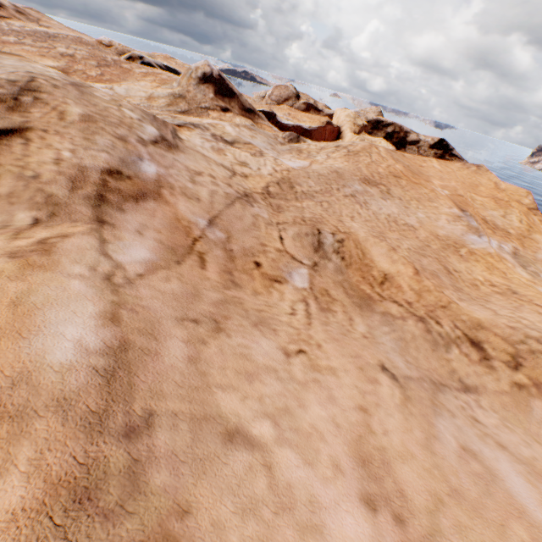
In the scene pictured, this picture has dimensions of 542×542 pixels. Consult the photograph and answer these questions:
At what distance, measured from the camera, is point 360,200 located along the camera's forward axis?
857 cm

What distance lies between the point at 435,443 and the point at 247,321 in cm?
235

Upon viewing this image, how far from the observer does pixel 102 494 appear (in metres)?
1.28

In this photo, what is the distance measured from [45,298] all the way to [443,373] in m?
5.32

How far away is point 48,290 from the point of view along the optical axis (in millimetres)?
2154

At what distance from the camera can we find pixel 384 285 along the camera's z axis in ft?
19.7

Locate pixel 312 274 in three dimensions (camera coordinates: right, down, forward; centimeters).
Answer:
(87, 8, 560)

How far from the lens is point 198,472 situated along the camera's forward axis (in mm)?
1527

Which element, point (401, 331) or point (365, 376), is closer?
point (365, 376)

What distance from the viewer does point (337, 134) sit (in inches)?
1619

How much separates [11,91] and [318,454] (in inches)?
277

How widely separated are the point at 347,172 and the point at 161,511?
32.9ft

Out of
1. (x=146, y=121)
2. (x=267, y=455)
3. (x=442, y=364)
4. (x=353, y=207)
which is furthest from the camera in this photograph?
(x=353, y=207)

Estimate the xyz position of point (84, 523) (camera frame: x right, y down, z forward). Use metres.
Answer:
(-0.81, 1.09, 1.17)

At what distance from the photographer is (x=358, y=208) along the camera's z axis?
323 inches

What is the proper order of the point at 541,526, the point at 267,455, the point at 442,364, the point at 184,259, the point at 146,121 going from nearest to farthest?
the point at 267,455 < the point at 541,526 < the point at 184,259 < the point at 442,364 < the point at 146,121

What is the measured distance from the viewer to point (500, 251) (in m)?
7.93

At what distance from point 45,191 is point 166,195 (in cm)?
169

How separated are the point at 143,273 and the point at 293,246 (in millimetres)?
3567

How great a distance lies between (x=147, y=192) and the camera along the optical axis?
4.45 meters

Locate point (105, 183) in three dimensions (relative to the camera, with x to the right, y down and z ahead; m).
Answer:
(-2.42, -1.28, 3.96)

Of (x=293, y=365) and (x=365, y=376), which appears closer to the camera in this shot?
(x=293, y=365)

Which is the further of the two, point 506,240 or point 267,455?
point 506,240
